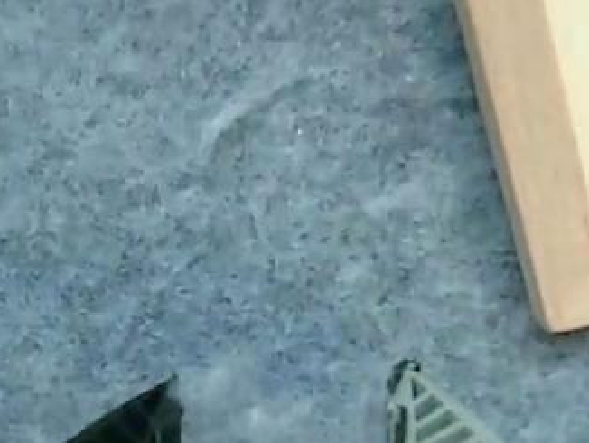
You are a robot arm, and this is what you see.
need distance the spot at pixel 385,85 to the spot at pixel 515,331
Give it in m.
0.044
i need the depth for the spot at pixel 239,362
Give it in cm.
13.3
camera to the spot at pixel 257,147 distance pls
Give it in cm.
12.9
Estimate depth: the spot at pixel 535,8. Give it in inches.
4.6
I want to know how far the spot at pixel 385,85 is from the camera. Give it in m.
0.128
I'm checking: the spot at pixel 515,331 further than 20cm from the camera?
no
